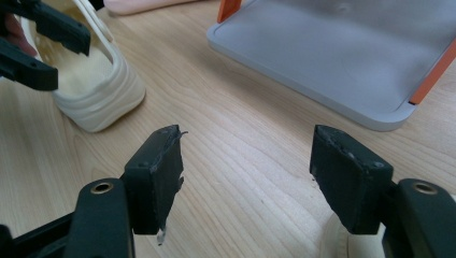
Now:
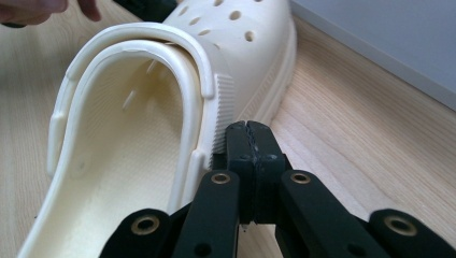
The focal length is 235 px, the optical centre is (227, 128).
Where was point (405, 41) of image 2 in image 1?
[297, 65]
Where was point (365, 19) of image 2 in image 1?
[270, 53]
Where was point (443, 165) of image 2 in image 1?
hidden
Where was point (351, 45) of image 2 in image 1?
[263, 72]
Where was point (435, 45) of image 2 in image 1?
[315, 66]
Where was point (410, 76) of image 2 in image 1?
[302, 89]
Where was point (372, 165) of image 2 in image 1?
[280, 154]
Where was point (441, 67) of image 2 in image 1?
[319, 80]
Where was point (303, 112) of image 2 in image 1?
[232, 124]
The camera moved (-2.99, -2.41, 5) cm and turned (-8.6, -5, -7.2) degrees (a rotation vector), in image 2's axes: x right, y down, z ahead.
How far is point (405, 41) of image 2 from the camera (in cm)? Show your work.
Match in image 1: (297, 65)
Lens distortion: small
Without the rotation = (297, 65) rotated by (8.6, 5, 7.2) degrees = (335, 34)
Parallax in x = 335 − 405 = -70 px
Pixels from centre = 335 − 227 = 108 px
Depth = (focal length × move right − pixels from centre × move ahead) ÷ parallax = (235 × (-2.99) − 108 × 5) ÷ (-70) = (-702.65 − 540) ÷ (-70) = -1242.65 ÷ (-70) = 17.8 cm
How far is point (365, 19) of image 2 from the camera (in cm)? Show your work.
Match in image 1: (270, 53)
Lens distortion: small
Without the rotation = (270, 53) rotated by (8.6, 5, 7.2) degrees = (307, 18)
Parallax in x = 307 − 365 = -58 px
Pixels from centre = 307 − 227 = 80 px
Depth = (focal length × move right − pixels from centre × move ahead) ÷ parallax = (235 × (-2.99) − 80 × 5) ÷ (-58) = (-702.65 − 400) ÷ (-58) = -1102.65 ÷ (-58) = 19.0 cm
